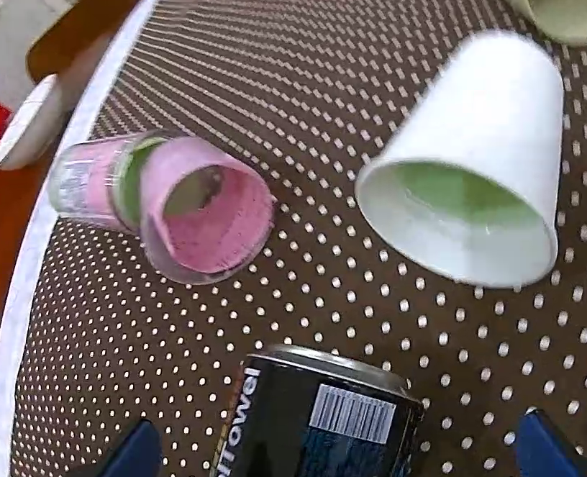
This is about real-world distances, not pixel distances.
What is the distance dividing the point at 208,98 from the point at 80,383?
242 mm

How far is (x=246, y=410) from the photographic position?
124 millimetres

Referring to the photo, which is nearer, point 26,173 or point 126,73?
point 126,73

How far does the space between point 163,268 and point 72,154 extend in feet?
0.484

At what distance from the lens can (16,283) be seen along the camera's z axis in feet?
1.367

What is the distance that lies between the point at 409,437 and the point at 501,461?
4.2 centimetres

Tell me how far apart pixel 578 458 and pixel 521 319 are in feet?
0.284

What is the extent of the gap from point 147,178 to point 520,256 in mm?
191

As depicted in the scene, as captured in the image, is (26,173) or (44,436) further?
(26,173)

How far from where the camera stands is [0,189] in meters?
0.677

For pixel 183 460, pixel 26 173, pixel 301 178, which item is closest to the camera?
pixel 183 460

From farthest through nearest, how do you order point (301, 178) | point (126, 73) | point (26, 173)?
1. point (26, 173)
2. point (126, 73)
3. point (301, 178)

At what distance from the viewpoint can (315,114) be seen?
0.269 metres

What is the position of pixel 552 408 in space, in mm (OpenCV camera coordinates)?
(91, 58, 129)

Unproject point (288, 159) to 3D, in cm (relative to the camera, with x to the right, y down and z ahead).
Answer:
(-0.4, -4.7, 26.2)

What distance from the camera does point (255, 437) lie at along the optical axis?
0.118 m

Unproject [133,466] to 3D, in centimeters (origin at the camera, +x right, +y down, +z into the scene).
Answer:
(-3.9, 5.2, 9.0)

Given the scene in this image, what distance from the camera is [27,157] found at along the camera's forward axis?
1.864 ft

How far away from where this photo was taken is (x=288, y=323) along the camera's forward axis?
20.7cm

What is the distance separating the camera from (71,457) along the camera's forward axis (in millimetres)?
253

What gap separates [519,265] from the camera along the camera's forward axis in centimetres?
15.4

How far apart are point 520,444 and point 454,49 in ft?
0.719

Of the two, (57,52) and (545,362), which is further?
(57,52)
